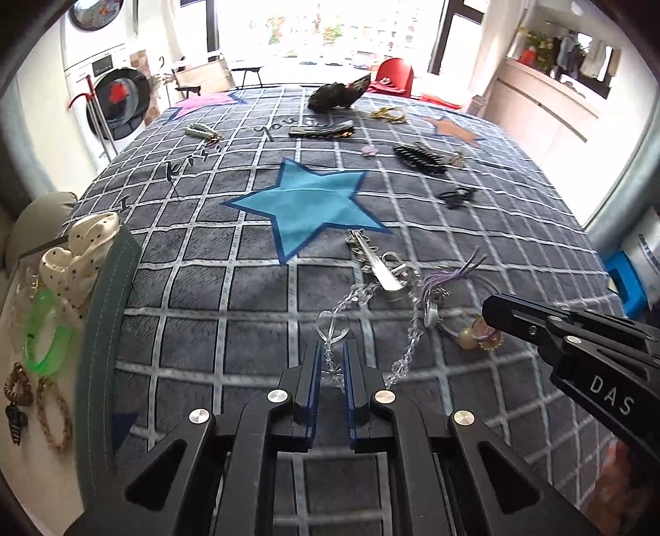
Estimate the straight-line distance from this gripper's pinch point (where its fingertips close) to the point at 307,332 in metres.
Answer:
0.019

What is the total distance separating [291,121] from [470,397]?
0.366 metres

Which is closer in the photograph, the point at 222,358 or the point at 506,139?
the point at 222,358

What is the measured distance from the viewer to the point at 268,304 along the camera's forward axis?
150 mm

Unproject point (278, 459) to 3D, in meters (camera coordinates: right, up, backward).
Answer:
(-0.027, -0.088, -0.103)

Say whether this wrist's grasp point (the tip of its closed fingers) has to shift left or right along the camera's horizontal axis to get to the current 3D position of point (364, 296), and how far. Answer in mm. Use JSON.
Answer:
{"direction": "right", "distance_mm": 20}

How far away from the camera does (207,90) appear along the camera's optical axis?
1073 millimetres

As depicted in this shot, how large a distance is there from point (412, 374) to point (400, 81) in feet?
5.932

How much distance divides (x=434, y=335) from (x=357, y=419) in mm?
93

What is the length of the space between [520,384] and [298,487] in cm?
15.3

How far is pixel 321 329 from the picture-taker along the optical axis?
144 millimetres

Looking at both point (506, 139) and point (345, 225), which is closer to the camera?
point (345, 225)

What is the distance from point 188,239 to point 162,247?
23mm

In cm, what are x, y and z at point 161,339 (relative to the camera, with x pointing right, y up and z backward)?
(-10.6, -3.5, -12.9)

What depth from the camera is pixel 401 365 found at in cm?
13.6

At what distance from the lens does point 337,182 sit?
0.721 ft

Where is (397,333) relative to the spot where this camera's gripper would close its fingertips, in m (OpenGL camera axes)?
(0.039, 0.004, -0.016)

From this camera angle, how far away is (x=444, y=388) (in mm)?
129

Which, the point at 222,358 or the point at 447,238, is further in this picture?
the point at 447,238

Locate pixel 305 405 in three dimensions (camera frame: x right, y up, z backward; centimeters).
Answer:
(-0.9, -4.0, -7.6)

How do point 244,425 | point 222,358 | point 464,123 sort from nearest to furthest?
point 244,425 → point 222,358 → point 464,123

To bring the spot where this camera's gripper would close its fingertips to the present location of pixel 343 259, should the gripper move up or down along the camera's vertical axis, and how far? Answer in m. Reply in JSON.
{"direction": "up", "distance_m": 0.050}

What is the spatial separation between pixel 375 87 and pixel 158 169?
1.591 metres

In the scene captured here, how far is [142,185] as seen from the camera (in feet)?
0.689

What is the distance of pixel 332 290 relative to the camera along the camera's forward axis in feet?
0.520

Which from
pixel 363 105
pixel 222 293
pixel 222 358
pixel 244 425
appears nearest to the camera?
pixel 244 425

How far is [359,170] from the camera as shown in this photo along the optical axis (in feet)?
0.766
